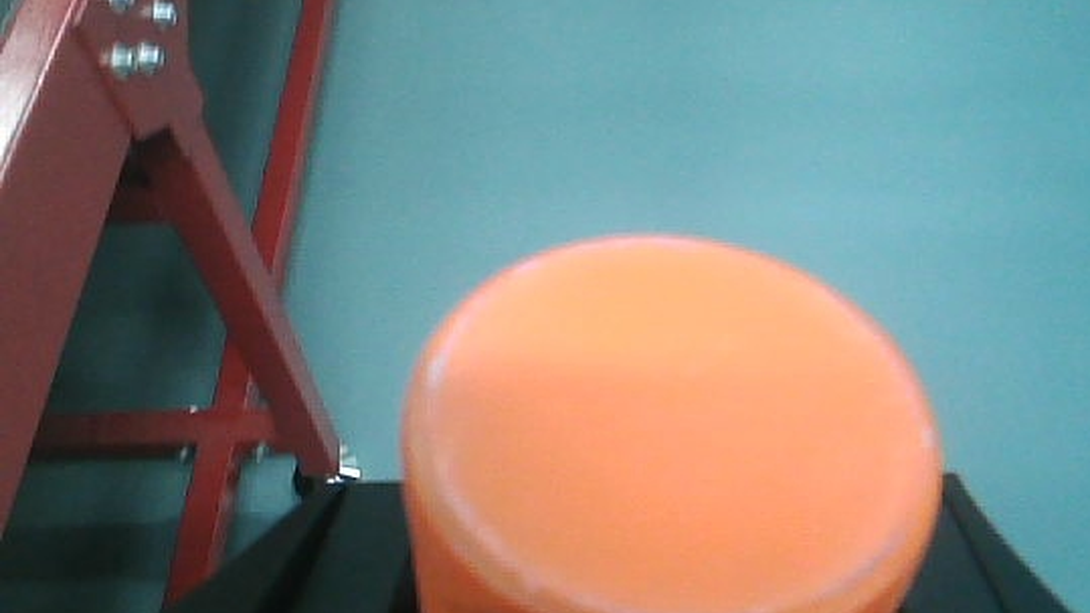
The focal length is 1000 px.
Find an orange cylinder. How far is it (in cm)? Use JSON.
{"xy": [668, 425], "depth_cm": 9.7}
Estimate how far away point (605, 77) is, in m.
1.622
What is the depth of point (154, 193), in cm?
77.4
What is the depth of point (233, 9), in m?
1.725
